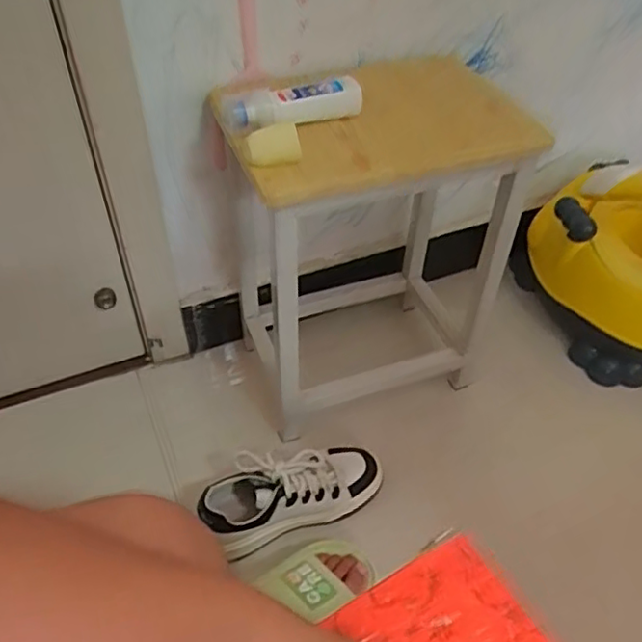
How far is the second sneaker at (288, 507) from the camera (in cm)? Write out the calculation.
Edges: (201, 521), (371, 454)
Real size parallel to the image plane ~ 23.5 cm
Size in pixels = sqrt((371 - 201)**2 + (521 - 454)**2) = 183 px
Focal length ~ 630 px
Depth = focal length * real size / size in pixels = 630 * 23.5 / 183 = 80.9 cm
